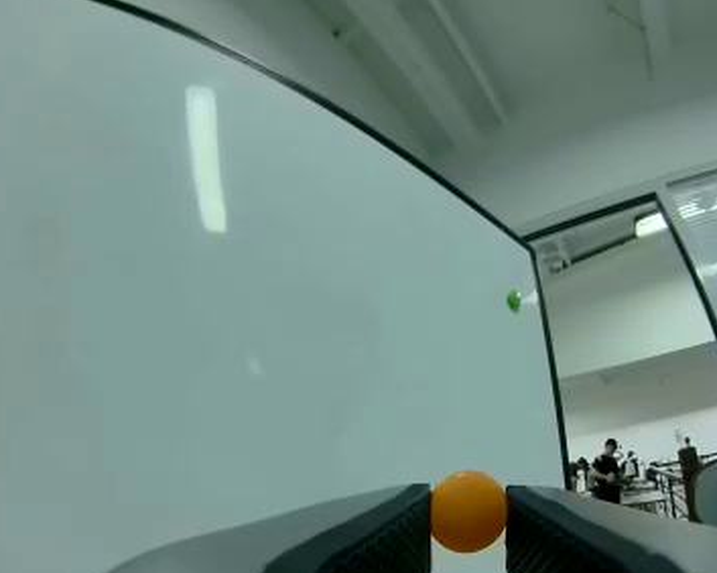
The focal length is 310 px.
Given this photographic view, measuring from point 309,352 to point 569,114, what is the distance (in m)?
2.07

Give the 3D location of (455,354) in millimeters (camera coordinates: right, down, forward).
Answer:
(103, 73, 314)

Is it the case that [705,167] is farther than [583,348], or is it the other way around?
[583,348]

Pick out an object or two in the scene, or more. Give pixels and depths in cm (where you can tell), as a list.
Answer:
- green magnet [514,299]: 41.4 cm
- whiteboard [118,328]
- orange magnet [470,513]: 8.7 cm

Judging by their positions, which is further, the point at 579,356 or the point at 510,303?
the point at 579,356

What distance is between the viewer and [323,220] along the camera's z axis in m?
0.31

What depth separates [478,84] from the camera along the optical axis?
177.4 centimetres

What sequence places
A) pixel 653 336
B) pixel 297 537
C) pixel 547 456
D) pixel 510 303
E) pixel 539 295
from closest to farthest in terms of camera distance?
pixel 297 537 < pixel 547 456 < pixel 510 303 < pixel 539 295 < pixel 653 336

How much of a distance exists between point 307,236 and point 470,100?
2137 millimetres

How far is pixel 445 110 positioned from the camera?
6.075 ft

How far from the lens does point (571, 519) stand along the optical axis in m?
0.05

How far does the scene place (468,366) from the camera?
31.5 cm

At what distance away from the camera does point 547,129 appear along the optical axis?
61.03 inches

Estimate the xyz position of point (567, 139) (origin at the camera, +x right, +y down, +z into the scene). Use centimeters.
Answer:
(109.0, -89.2, 140.3)

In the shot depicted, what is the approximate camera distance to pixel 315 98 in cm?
38.9

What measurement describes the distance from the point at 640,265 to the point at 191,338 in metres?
3.22

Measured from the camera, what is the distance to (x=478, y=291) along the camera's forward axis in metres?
0.39

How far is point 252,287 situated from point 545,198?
1.54 meters
